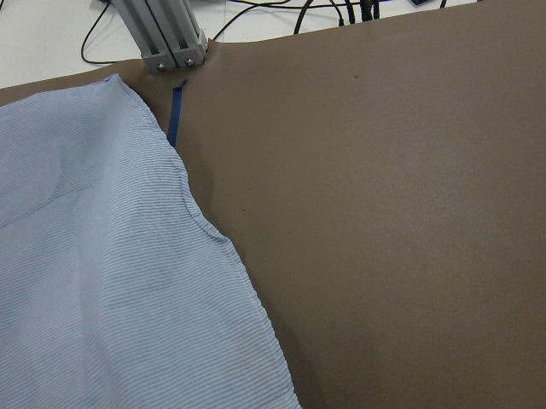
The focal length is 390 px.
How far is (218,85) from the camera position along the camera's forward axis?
1.369 feet

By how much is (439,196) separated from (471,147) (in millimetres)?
55

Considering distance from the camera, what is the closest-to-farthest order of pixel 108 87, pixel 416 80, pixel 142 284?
pixel 142 284 < pixel 416 80 < pixel 108 87

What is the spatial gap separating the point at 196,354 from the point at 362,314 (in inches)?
4.66

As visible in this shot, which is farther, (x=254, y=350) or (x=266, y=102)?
(x=266, y=102)

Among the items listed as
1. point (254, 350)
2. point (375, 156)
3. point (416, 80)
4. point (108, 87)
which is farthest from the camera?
point (108, 87)

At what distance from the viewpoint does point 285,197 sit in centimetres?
33.4

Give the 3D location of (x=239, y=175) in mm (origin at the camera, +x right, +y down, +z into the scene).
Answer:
(-31, -25, 354)

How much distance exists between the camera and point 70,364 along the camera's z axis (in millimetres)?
294

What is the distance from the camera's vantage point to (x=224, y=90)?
0.411 m

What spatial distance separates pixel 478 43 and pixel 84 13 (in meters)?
0.694

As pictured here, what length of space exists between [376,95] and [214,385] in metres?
0.282

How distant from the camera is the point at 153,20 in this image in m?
0.386

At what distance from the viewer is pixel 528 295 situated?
0.260m

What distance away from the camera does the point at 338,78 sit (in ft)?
1.283

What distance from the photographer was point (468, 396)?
0.238 meters

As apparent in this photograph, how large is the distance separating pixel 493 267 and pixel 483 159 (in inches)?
3.64

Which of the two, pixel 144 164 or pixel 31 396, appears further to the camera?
pixel 144 164

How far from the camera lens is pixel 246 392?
0.259m

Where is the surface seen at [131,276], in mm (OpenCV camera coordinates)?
(-110, 57, 306)

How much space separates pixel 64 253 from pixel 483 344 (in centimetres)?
33.4

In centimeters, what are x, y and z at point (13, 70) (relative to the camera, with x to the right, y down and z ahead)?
(-46.1, -23.5, 69.3)

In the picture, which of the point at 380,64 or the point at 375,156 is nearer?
the point at 375,156
